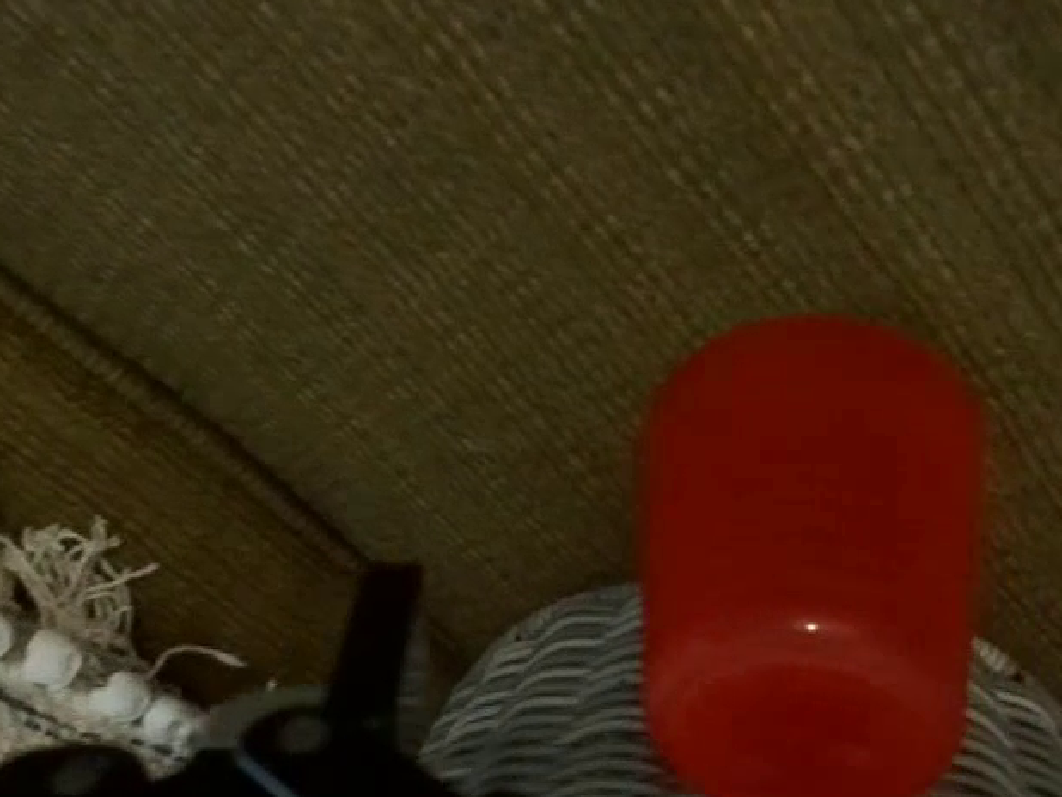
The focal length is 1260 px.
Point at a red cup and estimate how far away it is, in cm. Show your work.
Location: (813, 440)
Edge pixels: (641, 561), (975, 578)
Span in the image = √((975 − 641)² + (578 − 561)²) = 334 px
Real span ≈ 6.5 cm
Distance from the camera = focal length × real span / span in the image = 1260 × 6.5 / 334 = 24.5 cm
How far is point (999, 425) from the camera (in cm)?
27.3
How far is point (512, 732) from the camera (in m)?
0.300
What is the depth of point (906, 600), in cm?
22.4
